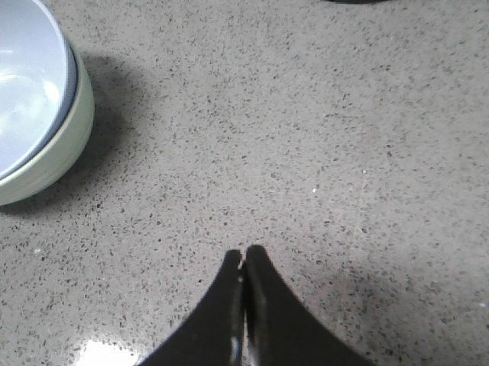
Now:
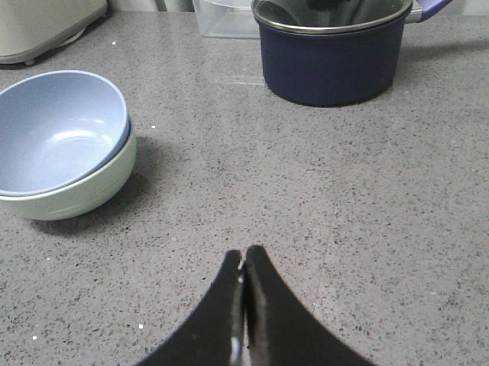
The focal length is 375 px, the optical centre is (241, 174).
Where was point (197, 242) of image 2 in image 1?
[188, 228]
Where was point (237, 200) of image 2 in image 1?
[236, 163]
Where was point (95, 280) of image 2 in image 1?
[67, 280]
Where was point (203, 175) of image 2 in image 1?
[189, 123]
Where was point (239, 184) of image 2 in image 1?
[238, 138]
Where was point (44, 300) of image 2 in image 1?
[11, 308]
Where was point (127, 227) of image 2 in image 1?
[99, 204]
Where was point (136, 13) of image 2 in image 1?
out of view
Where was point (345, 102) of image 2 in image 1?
out of view
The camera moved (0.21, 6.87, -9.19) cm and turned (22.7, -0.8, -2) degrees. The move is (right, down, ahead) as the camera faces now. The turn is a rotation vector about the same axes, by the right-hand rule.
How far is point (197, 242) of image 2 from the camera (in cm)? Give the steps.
In image 1: (188, 228)
Lens distortion: small
Without the rotation = (188, 228) rotated by (-22.7, 0.8, 2) degrees = (181, 396)
Disparity in y = 396 − 242 = 154 px
Pixels from centre = 396 − 174 = 222 px
Depth = (focal length × move down − pixels from centre × move ahead) ÷ disparity = (375 × 6.87 − 222 × (-9.19)) ÷ 154 = (2576.25 − (-2040.18)) ÷ 154 = 4616.43 ÷ 154 = 30.0 cm
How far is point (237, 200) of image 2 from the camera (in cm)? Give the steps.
In image 1: (236, 163)
Lens distortion: small
Without the rotation = (236, 163) rotated by (-22.7, 0.8, 2) degrees = (239, 318)
Disparity in y = 318 − 200 = 118 px
Pixels from centre = 318 − 174 = 144 px
Depth = (focal length × move down − pixels from centre × move ahead) ÷ disparity = (375 × 6.87 − 144 × (-9.19)) ÷ 118 = (2576.25 − (-1323.36)) ÷ 118 = 3899.61 ÷ 118 = 33.0 cm
